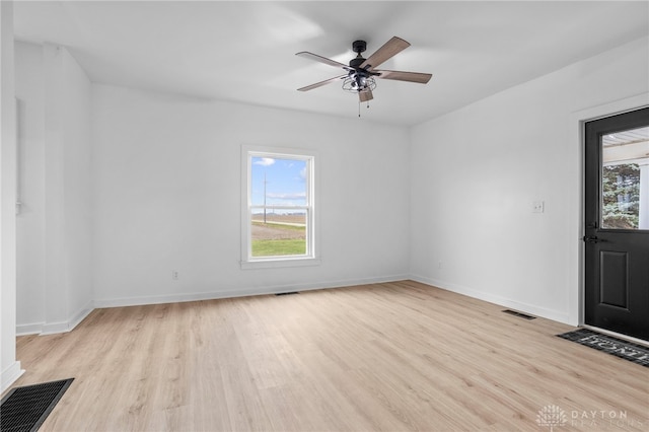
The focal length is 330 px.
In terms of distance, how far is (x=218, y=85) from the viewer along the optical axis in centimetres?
411

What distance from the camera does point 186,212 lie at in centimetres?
449

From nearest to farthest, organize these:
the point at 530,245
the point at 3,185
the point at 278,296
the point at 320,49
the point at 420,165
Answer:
the point at 3,185, the point at 320,49, the point at 530,245, the point at 278,296, the point at 420,165

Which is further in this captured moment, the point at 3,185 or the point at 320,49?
the point at 320,49

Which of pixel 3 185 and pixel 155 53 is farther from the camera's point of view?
pixel 155 53

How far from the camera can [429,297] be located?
4.67 metres

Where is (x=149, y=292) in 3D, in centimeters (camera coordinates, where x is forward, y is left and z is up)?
(430, 230, -101)

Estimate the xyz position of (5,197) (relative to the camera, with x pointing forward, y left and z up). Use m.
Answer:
(2.23, 2.18, 0.13)

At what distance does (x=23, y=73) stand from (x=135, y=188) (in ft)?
5.10

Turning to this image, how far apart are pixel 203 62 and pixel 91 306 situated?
10.5ft

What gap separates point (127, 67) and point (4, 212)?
7.01 ft

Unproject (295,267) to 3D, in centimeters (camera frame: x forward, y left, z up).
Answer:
(512, 45, -80)

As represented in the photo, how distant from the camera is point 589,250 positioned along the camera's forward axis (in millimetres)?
3445

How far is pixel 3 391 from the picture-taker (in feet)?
7.07

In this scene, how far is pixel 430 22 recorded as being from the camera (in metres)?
2.75

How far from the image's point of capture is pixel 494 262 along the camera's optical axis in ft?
14.6

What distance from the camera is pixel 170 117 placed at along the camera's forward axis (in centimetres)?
442

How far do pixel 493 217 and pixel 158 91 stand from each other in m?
4.80

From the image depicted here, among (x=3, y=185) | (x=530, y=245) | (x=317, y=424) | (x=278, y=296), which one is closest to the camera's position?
(x=317, y=424)

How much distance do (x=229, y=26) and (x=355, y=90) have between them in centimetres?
129

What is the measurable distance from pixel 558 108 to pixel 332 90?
263 cm

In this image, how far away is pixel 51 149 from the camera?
10.5ft

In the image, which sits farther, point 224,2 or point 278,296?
point 278,296
